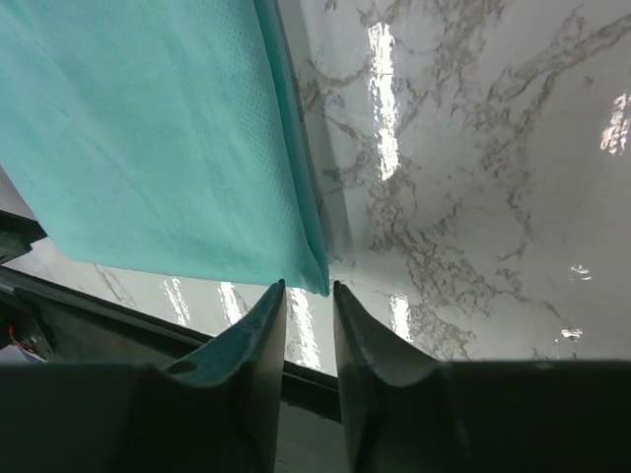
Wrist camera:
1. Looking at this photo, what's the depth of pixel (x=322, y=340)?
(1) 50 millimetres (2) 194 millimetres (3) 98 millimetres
(2)
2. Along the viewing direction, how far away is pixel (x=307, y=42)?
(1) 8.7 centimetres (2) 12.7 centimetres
(2)
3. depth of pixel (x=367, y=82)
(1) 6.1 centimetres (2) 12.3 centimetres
(2)
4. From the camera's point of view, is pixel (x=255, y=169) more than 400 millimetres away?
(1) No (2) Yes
(1)
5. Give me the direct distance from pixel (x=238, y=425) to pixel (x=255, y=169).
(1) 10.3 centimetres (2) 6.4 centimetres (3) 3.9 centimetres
(1)
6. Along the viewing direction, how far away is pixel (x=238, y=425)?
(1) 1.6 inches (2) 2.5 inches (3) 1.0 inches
(2)
